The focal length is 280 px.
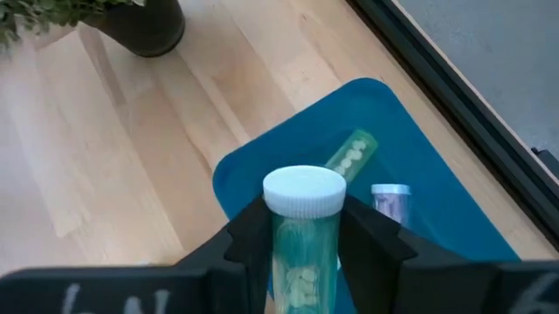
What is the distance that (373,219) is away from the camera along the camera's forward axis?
0.261 feet

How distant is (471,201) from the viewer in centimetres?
15.6

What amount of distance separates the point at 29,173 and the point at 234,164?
0.732ft

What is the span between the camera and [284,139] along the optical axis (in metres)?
0.19

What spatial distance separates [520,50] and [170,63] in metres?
1.03

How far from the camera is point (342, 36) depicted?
255 mm

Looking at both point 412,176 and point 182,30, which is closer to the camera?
point 412,176

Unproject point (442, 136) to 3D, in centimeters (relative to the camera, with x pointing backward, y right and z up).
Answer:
(-22.6, 13.1, 1.5)

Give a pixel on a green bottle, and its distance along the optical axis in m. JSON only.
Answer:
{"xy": [351, 156], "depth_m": 0.213}

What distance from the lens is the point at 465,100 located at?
215mm

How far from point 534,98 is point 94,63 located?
3.458 ft

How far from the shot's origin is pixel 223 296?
38 millimetres

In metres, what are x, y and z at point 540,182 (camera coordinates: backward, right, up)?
(-0.197, 0.184, -0.020)

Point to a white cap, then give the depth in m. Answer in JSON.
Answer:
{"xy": [304, 194], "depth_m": 0.085}

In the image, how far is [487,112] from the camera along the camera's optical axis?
0.21m

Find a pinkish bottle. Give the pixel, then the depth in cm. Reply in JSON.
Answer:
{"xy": [389, 200], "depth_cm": 19.6}

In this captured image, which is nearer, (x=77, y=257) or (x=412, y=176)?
(x=412, y=176)

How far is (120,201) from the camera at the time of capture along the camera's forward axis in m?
0.24

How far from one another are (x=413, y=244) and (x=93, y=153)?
282mm
